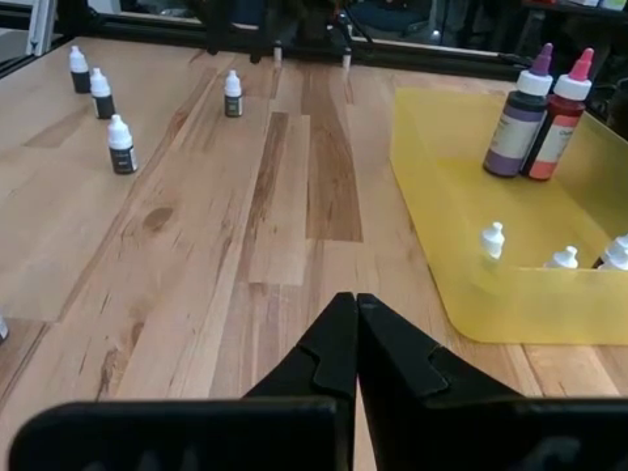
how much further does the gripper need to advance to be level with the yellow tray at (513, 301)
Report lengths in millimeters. 106 millimeters
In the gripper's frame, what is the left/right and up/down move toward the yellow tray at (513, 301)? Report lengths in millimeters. 100 millimeters right, 58 millimeters down
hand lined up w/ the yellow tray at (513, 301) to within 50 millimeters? no
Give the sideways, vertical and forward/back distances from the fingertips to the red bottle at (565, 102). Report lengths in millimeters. 221 millimeters right, 36 millimeters up, 303 millimeters forward
